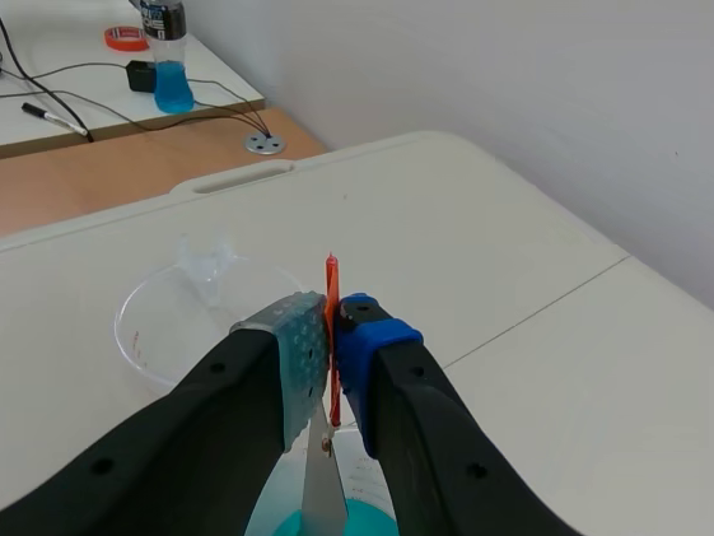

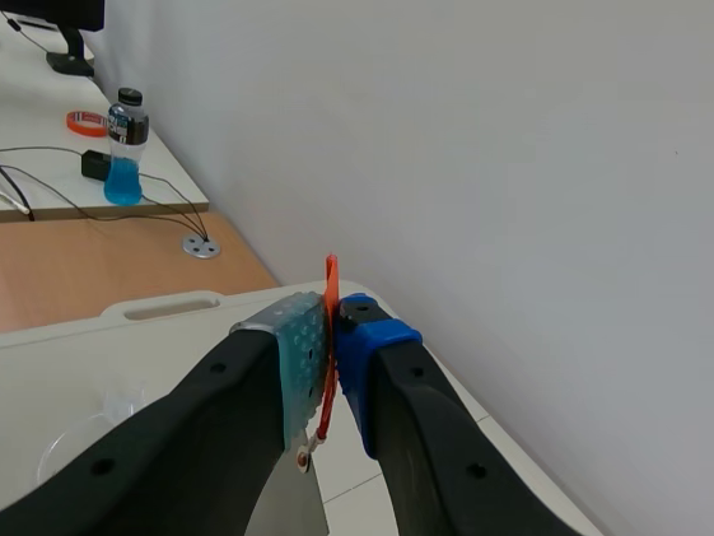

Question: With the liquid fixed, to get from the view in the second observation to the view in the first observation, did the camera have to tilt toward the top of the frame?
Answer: no

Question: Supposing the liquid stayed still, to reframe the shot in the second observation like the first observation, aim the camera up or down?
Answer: down

